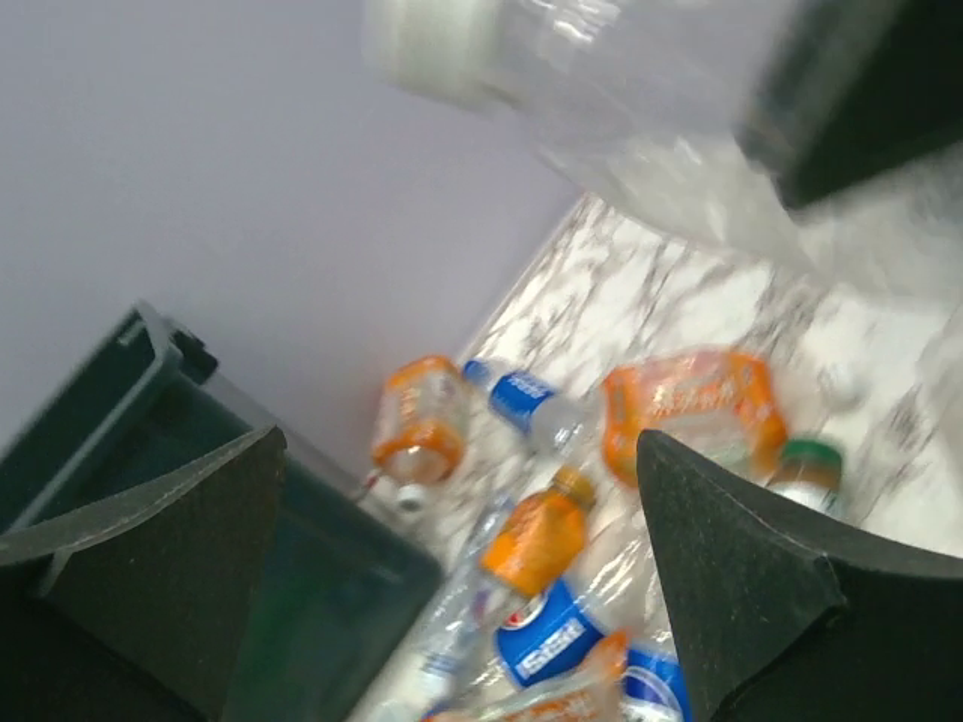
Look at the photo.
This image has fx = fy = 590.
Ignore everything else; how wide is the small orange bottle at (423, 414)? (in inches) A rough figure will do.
Roughly 4 inches
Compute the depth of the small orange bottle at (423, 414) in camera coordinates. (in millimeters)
Roughly 659 millimeters
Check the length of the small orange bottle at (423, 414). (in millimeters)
Roughly 189 millimeters
